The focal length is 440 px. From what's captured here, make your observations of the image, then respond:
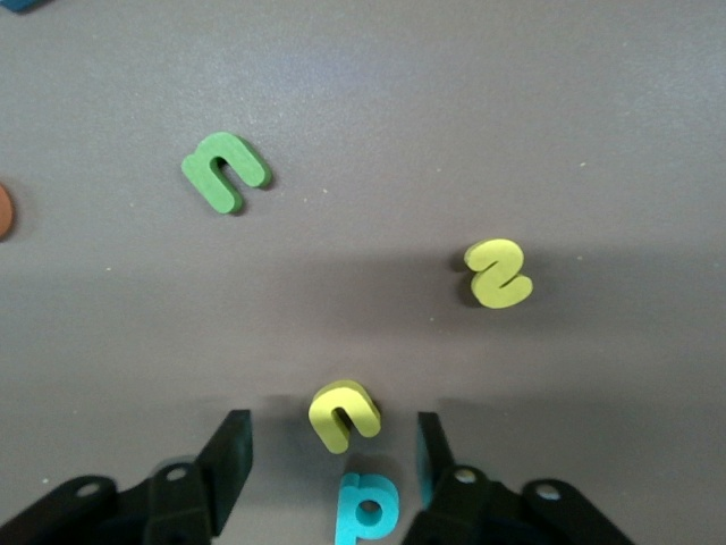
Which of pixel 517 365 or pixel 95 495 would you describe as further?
pixel 517 365

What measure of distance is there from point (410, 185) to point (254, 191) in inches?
2.24

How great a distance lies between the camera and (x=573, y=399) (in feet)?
0.56

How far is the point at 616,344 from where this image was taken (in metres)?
0.17

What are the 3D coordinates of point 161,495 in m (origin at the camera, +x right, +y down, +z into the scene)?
(-0.050, 0.054, 0.106)

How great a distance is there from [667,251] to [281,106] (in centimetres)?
14.9

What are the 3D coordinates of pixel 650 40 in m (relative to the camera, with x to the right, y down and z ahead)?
(0.096, -0.079, 0.147)

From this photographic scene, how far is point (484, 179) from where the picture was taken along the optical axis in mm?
157

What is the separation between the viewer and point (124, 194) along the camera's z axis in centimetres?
16.4

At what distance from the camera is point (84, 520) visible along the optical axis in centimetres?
9.7

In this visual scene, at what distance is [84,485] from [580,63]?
19.4 cm

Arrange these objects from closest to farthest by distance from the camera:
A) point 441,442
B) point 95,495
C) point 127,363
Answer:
point 95,495 → point 441,442 → point 127,363

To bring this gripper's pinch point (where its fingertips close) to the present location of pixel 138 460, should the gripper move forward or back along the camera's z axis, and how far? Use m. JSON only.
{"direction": "forward", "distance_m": 0.019}

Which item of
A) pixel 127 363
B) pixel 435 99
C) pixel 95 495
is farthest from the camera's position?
pixel 127 363

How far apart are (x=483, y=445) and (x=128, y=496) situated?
125 millimetres

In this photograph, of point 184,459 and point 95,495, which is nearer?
point 95,495

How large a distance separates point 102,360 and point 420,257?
133 mm

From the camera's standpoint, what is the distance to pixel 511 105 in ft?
0.50

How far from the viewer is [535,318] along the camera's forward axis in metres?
0.17

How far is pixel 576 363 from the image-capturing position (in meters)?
0.17

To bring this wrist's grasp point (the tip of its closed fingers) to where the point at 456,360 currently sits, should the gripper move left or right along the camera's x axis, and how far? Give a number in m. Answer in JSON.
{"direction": "right", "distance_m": 0.046}

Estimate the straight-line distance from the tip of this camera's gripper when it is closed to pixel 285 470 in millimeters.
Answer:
35

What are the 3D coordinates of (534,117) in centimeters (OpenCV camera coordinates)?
(5.9, -5.5, 15.3)

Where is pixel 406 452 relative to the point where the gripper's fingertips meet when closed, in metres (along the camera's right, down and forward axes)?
(0.027, 0.012, 0.013)

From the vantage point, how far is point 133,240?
16.7cm

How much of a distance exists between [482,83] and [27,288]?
0.19m

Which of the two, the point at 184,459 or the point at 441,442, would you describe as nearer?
the point at 441,442
